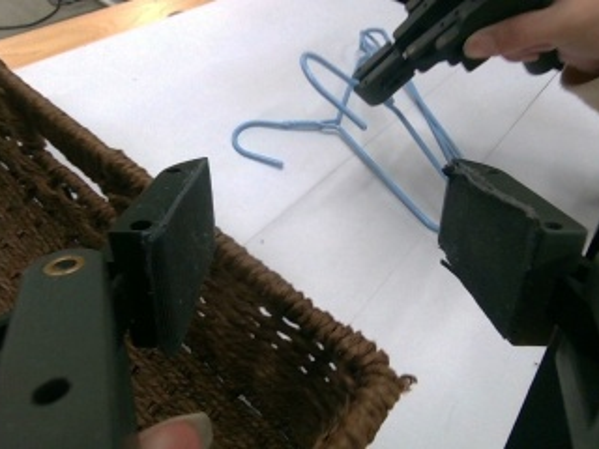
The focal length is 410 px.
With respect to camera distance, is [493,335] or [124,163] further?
[493,335]

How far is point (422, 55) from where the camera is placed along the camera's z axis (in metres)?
0.264

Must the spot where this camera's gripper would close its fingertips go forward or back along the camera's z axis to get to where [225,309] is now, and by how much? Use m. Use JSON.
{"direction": "forward", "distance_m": 0.062}

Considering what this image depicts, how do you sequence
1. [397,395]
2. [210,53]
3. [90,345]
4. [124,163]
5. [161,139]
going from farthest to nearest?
[210,53] > [161,139] > [124,163] > [397,395] > [90,345]

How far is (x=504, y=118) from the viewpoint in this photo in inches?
16.80

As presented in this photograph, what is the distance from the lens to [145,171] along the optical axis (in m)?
0.169

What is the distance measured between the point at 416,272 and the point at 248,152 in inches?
6.64

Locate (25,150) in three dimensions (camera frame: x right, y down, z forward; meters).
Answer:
(-0.164, -0.044, 0.242)

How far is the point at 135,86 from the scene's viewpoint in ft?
1.272

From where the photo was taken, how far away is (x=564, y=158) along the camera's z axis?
1.303 feet

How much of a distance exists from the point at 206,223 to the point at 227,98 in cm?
31.3

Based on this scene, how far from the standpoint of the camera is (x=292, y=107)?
397 millimetres

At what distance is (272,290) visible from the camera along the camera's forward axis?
138mm

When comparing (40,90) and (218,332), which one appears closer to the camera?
(218,332)

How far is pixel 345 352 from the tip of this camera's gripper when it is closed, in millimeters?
49

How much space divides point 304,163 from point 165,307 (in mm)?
277

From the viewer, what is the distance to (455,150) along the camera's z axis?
38.5cm

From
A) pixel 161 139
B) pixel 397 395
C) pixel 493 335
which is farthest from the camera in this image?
pixel 161 139

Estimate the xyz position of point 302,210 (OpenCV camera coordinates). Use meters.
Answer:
(0.002, -0.011, 0.317)

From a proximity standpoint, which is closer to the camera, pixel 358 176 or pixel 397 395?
pixel 397 395

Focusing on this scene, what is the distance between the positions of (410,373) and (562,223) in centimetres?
19.3

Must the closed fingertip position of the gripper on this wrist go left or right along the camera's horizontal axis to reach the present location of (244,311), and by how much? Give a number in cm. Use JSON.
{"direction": "left", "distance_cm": 2.7}

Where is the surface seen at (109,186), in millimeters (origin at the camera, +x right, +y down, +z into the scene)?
(-87, -18, 187)

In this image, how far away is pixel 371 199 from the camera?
0.333 m

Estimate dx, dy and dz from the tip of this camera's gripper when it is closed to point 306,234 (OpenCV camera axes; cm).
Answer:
(0.0, 1.2, 19.5)

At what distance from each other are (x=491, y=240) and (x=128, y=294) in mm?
79

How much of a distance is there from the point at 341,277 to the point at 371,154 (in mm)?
137
